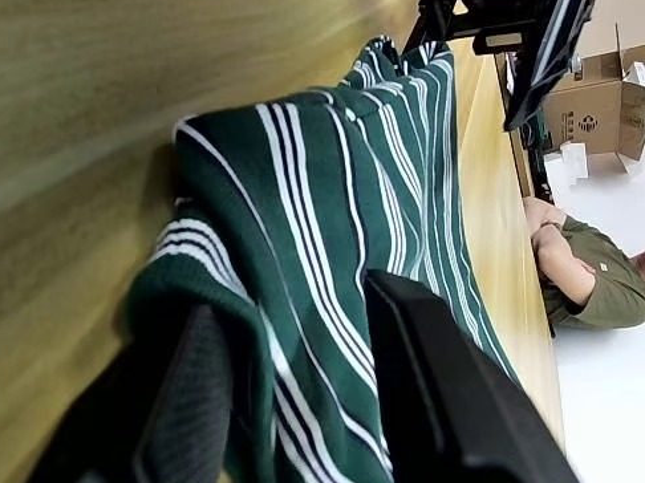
The image puts the bunched T-shirt at (332, 205) at a depth of 13 cm.
The distance from the camera to the point at (247, 116) comes out to 10 cm.
Checking the point at (20, 224) against the point at (243, 268), the one with less depth is the point at (20, 224).
Judging by eye, the point at (45, 260) is 7 cm from the camera.
The point at (154, 256) has a depth from the camera of 8 cm.
From the viewpoint of this photo, the point at (161, 190) is 9 cm away.
The straight-line distance between the bunched T-shirt at (332, 205) and the point at (154, 256) is 6 cm.
